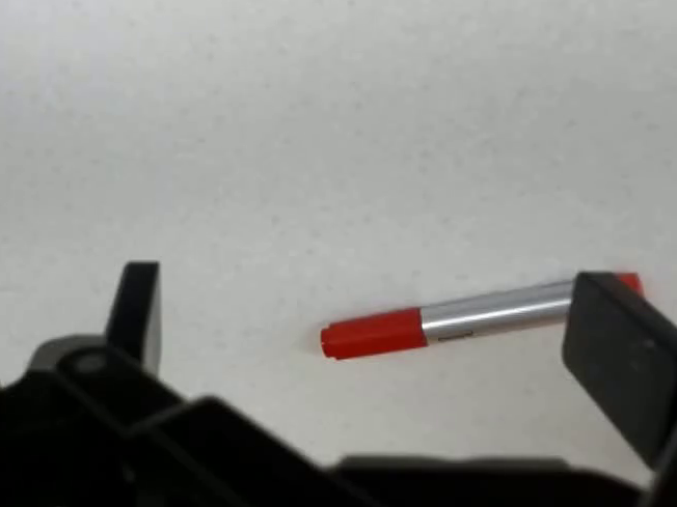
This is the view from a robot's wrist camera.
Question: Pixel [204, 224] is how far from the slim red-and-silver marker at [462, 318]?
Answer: Approx. 12.7 cm.

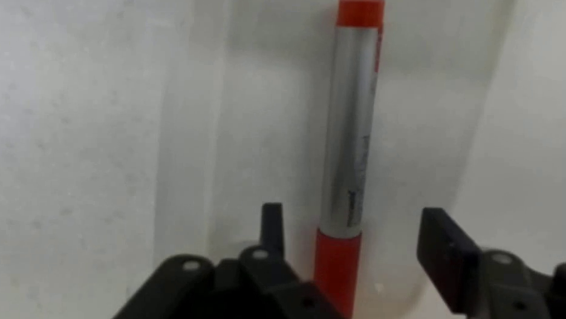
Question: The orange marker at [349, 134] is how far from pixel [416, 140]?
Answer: Approx. 3.4 cm.

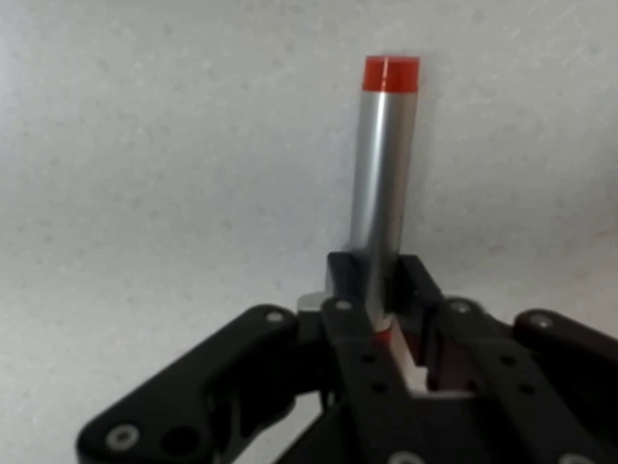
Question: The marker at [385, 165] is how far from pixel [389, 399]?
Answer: Approx. 8.5 cm.

